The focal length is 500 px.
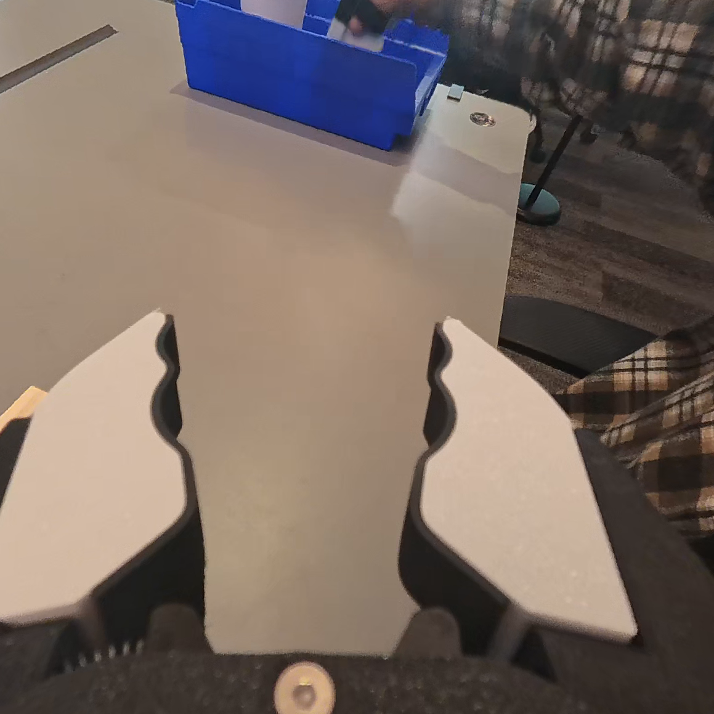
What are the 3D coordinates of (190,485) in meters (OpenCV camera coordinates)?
(-0.026, 0.020, 0.074)

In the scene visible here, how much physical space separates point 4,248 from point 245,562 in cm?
31.9

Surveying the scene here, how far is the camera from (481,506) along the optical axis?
76 millimetres

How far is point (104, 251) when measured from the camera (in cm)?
39.7

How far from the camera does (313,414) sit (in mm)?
344

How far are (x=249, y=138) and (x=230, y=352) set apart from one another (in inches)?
12.19

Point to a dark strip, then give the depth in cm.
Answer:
(6, 83), 52.5 cm

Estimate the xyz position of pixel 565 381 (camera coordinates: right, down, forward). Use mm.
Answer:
(566, 67, 1430)

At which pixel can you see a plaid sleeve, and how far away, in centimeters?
[679,70], 41.8 centimeters

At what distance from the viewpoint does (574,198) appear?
6.979ft

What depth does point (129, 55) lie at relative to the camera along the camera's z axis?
620mm

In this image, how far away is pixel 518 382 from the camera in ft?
0.341

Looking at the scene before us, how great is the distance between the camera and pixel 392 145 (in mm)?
603

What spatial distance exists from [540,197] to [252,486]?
1.996 m

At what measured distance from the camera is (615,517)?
0.077 metres

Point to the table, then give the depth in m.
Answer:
(102, 223), 0.417 m

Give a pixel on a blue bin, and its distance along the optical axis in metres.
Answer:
(295, 77), 0.548 metres
